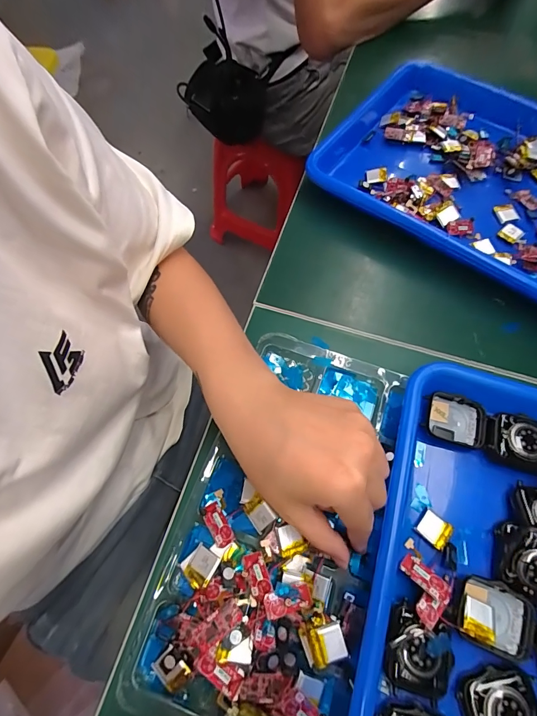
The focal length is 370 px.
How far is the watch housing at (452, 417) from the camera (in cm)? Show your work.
Edges: (426, 420), (486, 420)
Real span ~ 4.4 cm
Apparent span = 486 - 426 = 60 px
Depth = focal length * real span / apparent span = 370 * 4.4 / 60 = 27.1 cm
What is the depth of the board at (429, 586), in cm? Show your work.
Edges: (399, 564), (448, 604)
Real span ~ 3.9 cm
Apparent span = sqrt((448 - 399)**2 + (604 - 564)**2) = 63 px
Depth = focal length * real span / apparent span = 370 * 3.9 / 63 = 22.9 cm
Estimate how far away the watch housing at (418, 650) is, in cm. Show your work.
Edges: (407, 601), (408, 692)
Real span ~ 5.3 cm
Apparent span = sqrt((408 - 407)**2 + (692 - 601)**2) = 91 px
Depth = focal length * real span / apparent span = 370 * 5.3 / 91 = 21.5 cm
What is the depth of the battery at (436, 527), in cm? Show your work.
Edges: (419, 519), (449, 541)
Real span ~ 2.5 cm
Apparent span = sqrt((449 - 419)**2 + (541 - 519)**2) = 37 px
Depth = focal length * real span / apparent span = 370 * 2.5 / 37 = 25.0 cm
